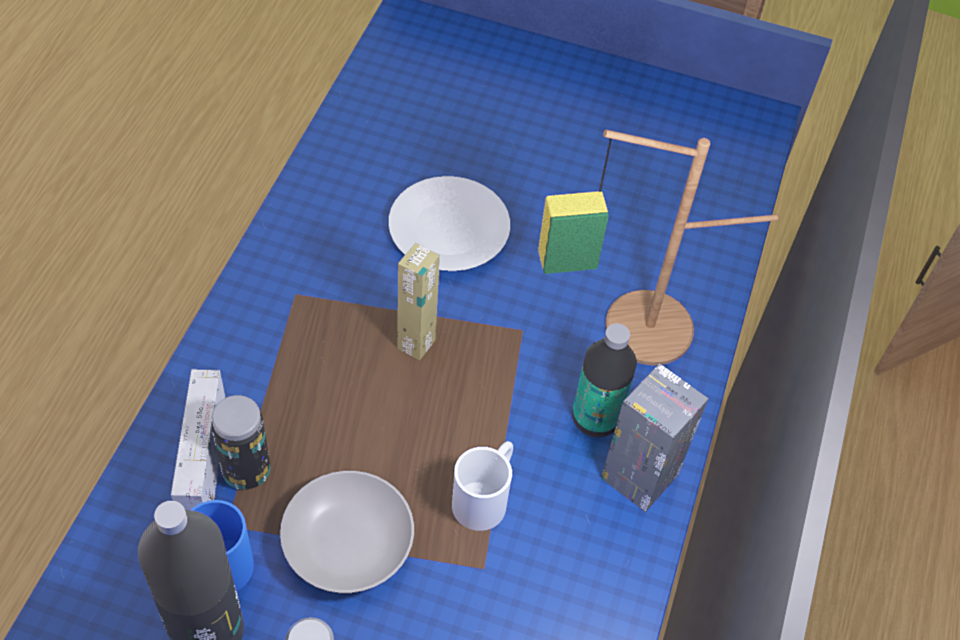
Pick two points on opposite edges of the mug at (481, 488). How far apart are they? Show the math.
Actual span ≈ 10.7 cm
Opposite edges: (477, 530), (485, 447)
Span in the image = √((485 − 477)² + (530 − 447)²) = 83 px
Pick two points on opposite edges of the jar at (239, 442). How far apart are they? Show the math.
Actual span ≈ 6.0 cm
Opposite edges: (216, 447), (265, 437)
Span in the image = √((265 − 216)² + (447 − 437)²) = 50 px
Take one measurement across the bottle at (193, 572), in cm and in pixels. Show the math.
Actual span ≈ 8.5 cm
Opposite edges: (148, 584), (228, 564)
Span in the image = √((228 − 148)² + (584 − 564)²) = 82 px
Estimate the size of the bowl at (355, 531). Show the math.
Actual span ≈ 16.4 cm
Opposite edges: (281, 531), (413, 531)
Span in the image = 413 − 281 = 132 px
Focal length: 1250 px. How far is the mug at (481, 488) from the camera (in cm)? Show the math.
Distance from the camera = focal length × actual span / span in the image = 1250 × 10.7 / 83 = 161.1 cm
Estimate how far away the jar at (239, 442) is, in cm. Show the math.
Distance from the camera = focal length × actual span / span in the image = 1250 × 6.0 / 50 = 150.0 cm
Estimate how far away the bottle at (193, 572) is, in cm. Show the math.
Distance from the camera = focal length × actual span / span in the image = 1250 × 8.5 / 82 = 129.6 cm
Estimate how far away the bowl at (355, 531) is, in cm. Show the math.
Distance from the camera = focal length × actual span / span in the image = 1250 × 16.4 / 132 = 155.3 cm
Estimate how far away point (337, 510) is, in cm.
160.0
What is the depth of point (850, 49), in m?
3.520
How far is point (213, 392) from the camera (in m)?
1.590
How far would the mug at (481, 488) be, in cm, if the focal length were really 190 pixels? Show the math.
Distance from the camera = focal length × actual span / span in the image = 190 × 10.7 / 83 = 24.5 cm
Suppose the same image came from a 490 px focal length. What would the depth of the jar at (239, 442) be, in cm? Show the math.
Distance from the camera = focal length × actual span / span in the image = 490 × 6.0 / 50 = 58.8 cm
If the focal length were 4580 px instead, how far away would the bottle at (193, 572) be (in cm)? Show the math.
Distance from the camera = focal length × actual span / span in the image = 4580 × 8.5 / 82 = 474.8 cm
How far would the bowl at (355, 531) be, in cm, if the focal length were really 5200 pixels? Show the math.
Distance from the camera = focal length × actual span / span in the image = 5200 × 16.4 / 132 = 646.1 cm
